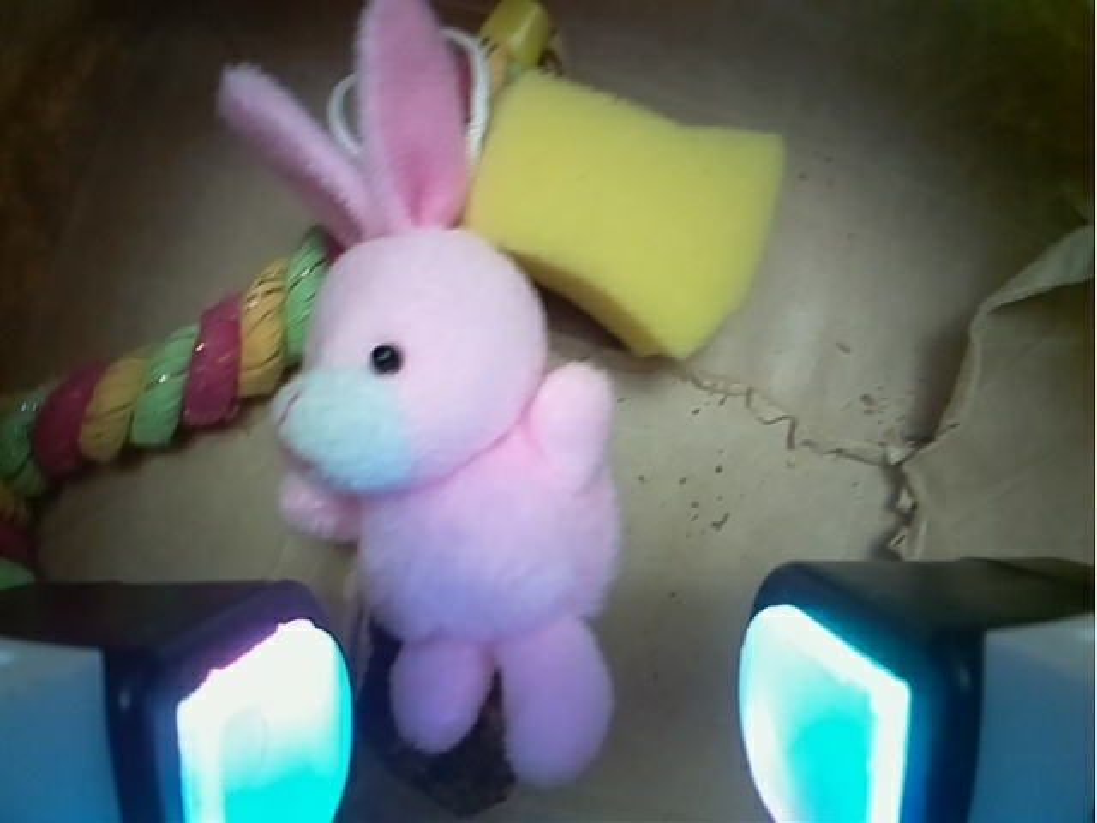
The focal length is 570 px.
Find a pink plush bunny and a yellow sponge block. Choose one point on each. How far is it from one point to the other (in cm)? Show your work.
Pink plush bunny: at (455, 498), depth ≈ 7.9 cm
Yellow sponge block: at (624, 216), depth ≈ 8.9 cm
Offset across the image ≈ 5.0 cm
Depth offset = 8.9 − 7.9 = 1.0 cm
Total distance = √(offset across the image² + depth offset²) = √(5.0² + 1.0²) = 5.1 cm
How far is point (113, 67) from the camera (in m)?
0.11
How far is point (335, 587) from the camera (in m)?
0.11
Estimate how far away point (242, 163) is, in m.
0.12
